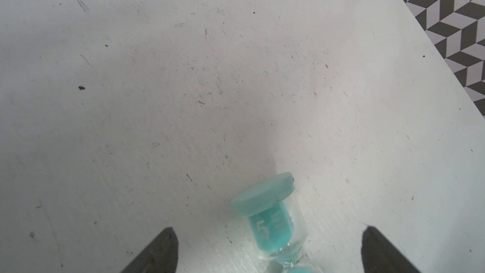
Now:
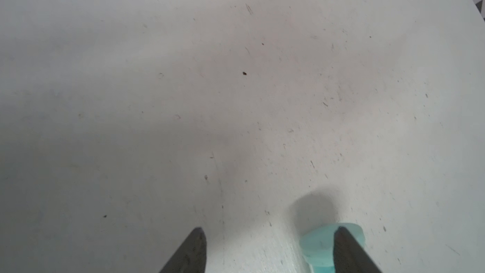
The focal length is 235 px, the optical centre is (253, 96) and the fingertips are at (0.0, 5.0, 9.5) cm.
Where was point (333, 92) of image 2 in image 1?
[211, 85]
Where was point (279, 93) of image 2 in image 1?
[136, 101]
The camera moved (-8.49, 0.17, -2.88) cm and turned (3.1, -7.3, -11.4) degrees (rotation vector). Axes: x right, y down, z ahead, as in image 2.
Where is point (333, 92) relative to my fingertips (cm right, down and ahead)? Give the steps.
Match in image 1: (211, 85)
Lens distortion: small
Corrected for the turn = (211, 85) rotated by (-3.1, 7.3, 11.4) degrees = (243, 93)
Parallax in x = 243 - 333 = -90 px
Pixels from centre = 243 - 253 = -10 px
Depth = (focal length · move right - pixels from centre · move ahead) / parallax = (235 · (-8.49) - (-10) · (-2.88)) / (-90) = (-1995.15 - 28.8) / (-90) = -2023.95 / (-90) = 22.5 cm
Right of the camera = (x - centre x) · depth / focal length = (333 - 253) · 22.5 / 235 = 7.7 cm
Down from the camera = (y - centre y) · depth / focal length = (92 - 96) · 22.5 / 235 = -0.4 cm
Offset = (right, down, depth) - fingertips = (7.7, -0.4, 22.5) - (0.0, 5.0, 9.5) = (7.7, -5.4, 13.0) cm
Would closing now pinch that exact spot? no
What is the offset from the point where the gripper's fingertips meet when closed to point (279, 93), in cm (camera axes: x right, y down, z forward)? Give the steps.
Match in image 1: (136, 101)
Lens distortion: small
Corrected for the turn = (136, 101) rotated by (-3.1, 7.3, 11.4) degrees = (171, 94)
Parallax in x = 171 - 279 = -108 px
Pixels from centre = 171 - 253 = -82 px
Depth = (focal length · move right - pixels from centre · move ahead) / parallax = (235 · (-8.49) - (-82) · (-2.88)) / (-108) = (-1995.15 - 236.16) / (-108) = -2231.31 / (-108) = 20.7 cm
Right of the camera = (x - centre x) · depth / focal length = (279 - 253) · 20.7 / 235 = 2.3 cm
Down from the camera = (y - centre y) · depth / focal length = (93 - 96) · 20.7 / 235 = -0.3 cm
Offset = (right, down, depth) - fingertips = (2.3, -0.3, 20.7) - (0.0, 5.0, 9.5) = (2.3, -5.3, 11.2) cm
Would closing now pinch that exact spot? no
